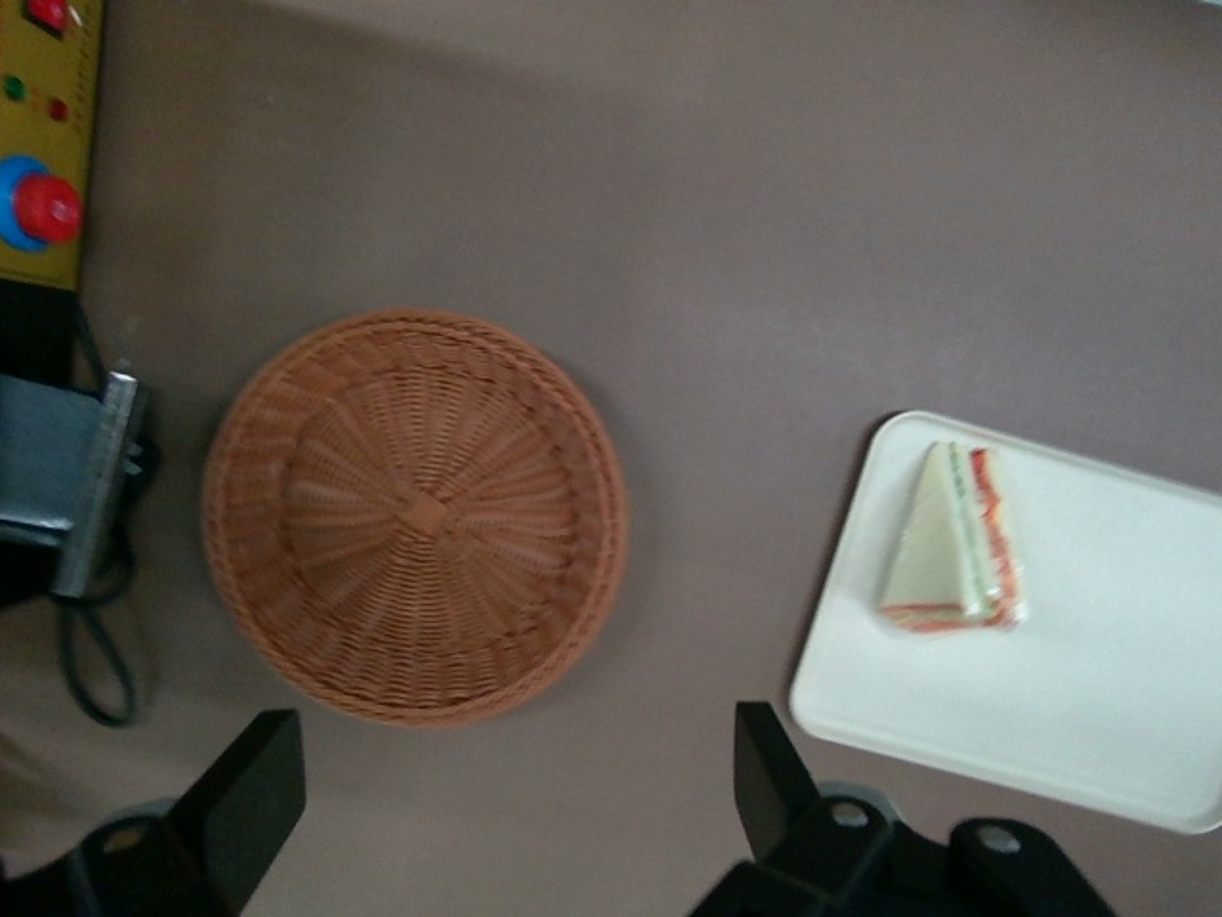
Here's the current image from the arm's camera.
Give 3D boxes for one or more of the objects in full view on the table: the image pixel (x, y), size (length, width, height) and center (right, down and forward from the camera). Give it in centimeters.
1. round wicker basket: [419, 518]; [28.4, 28.4, 5.7]; [-13.6, 4.4, 53.9] cm

